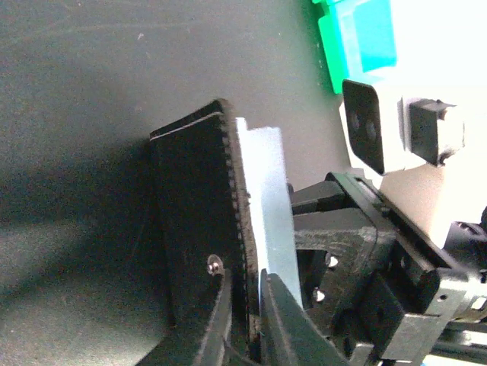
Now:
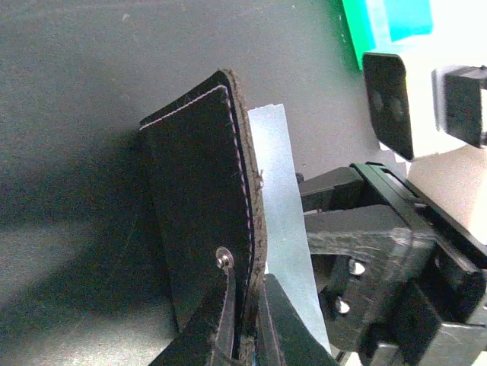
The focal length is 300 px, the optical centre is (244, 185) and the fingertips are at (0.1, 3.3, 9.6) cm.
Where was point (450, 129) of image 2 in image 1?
[414, 149]
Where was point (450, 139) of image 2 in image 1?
[414, 158]
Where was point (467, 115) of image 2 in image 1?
[427, 139]
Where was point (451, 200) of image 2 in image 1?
[414, 210]
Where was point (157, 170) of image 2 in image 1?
[163, 178]
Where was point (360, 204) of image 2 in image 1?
[335, 208]
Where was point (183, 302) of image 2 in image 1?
[180, 302]
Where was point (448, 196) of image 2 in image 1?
[412, 206]
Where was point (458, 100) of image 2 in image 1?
[420, 126]
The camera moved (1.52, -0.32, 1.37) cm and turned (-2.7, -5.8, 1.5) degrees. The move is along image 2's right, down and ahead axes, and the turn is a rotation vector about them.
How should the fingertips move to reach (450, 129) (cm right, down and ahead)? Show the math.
In image 1: (414, 149)
Lens distortion: too large to triangulate
Depth ≈ 10.4 cm
Right of the camera ≈ 7.3 cm
Down from the camera ≈ -2.0 cm
From the fingertips = (right, down, depth) - fingertips = (7.3, -2.0, 10.4) - (0.1, 3.3, 9.6) = (7.2, -5.3, 0.8) cm
If I closed now, would that point be between the fingertips? no
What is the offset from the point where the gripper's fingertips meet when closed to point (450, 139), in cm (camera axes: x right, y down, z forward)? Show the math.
In image 1: (414, 158)
Lens distortion: small
With the camera's turn undone = (414, 158) rotated by (2.7, 5.8, -1.5) degrees = (457, 136)
Parallax in x = 457 - 450 = 7 px, too small to triangulate
Depth ≈ 10.8 cm
Right of the camera = (x - centre x) · depth / focal length = (450 - 244) · 10.8 / 300 = 7.4 cm
Down from the camera = (y - centre y) · depth / focal length = (139 - 185) · 10.8 / 300 = -1.7 cm
From the fingertips = (right, down, depth) - fingertips = (7.4, -1.7, 10.8) - (0.1, 3.3, 9.6) = (7.3, -5.0, 1.2) cm
If I closed now, would that point be between the fingertips? no
